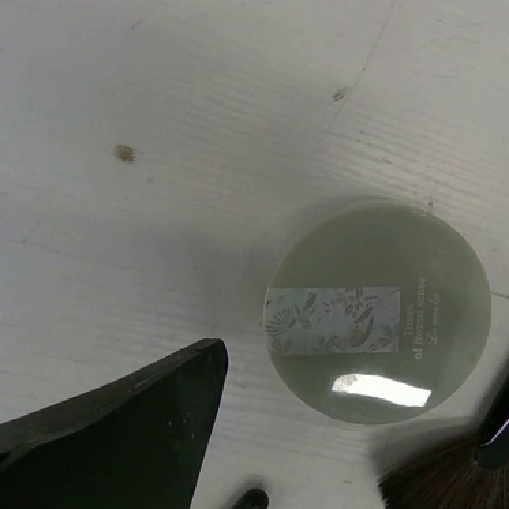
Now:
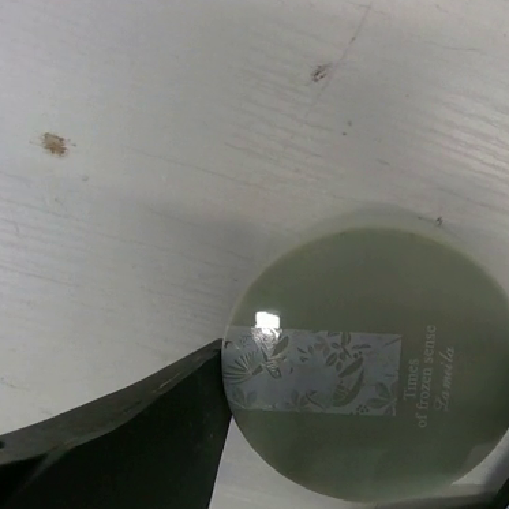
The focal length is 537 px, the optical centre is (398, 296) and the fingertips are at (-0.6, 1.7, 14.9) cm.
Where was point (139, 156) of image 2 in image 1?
[195, 161]
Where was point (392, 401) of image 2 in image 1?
[395, 339]
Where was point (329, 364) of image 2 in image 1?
[347, 313]
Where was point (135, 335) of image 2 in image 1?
[189, 309]
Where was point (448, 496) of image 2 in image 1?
[445, 426]
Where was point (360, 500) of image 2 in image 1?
[377, 424]
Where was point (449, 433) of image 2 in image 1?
[439, 362]
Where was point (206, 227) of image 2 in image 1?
[250, 216]
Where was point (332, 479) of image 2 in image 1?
[353, 408]
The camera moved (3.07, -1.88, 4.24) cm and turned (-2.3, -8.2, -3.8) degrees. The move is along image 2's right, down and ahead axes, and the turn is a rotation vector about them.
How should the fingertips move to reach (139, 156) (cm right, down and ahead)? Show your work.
Match in image 1: (195, 161)
Lens distortion: small
Without the rotation = (195, 161) rotated by (2.3, 8.2, 3.8) degrees = (287, 134)
Parallax in x = 287 - 139 = 148 px
Pixels from centre = 287 - 398 = -111 px
Depth = (focal length * move right - pixels from centre * move ahead) / parallax = (537 * 3.07 - (-111) * 4.24) / 148 = (1648.59 - (-470.64)) / 148 = 2119.23 / 148 = 14.3 cm
Right of the camera = (x - centre x) * depth / focal length = (139 - 398) * 14.3 / 537 = -6.9 cm
Down from the camera = (y - centre y) * depth / focal length = (156 - 296) * 14.3 / 537 = -3.7 cm
From the fingertips = (right, down, depth) - fingertips = (-6.9, -3.7, 14.3) - (-0.6, 1.7, 14.9) = (-6.3, -5.4, -0.6) cm
Would closing now pinch that exact spot? no
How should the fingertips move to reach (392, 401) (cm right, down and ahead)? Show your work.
Match in image 1: (395, 339)
Lens distortion: small
Without the rotation = (395, 339) rotated by (2.3, 8.2, 3.8) degrees = (470, 320)
Parallax in y = 320 - 401 = -81 px
Pixels from centre = 320 - 296 = 24 px
Depth = (focal length * move down - pixels from centre * move ahead) / parallax = (537 * (-1.88) - 24 * 4.24) / (-81) = (-1009.56 - 101.76) / (-81) = -1111.32 / (-81) = 13.7 cm
Right of the camera = (x - centre x) * depth / focal length = (392 - 398) * 13.7 / 537 = -0.2 cm
Down from the camera = (y - centre y) * depth / focal length = (401 - 296) * 13.7 / 537 = 2.7 cm
From the fingertips = (right, down, depth) - fingertips = (-0.2, 2.7, 13.7) - (-0.6, 1.7, 14.9) = (0.4, 1.0, -1.2) cm
Would closing now pinch that exact spot? yes
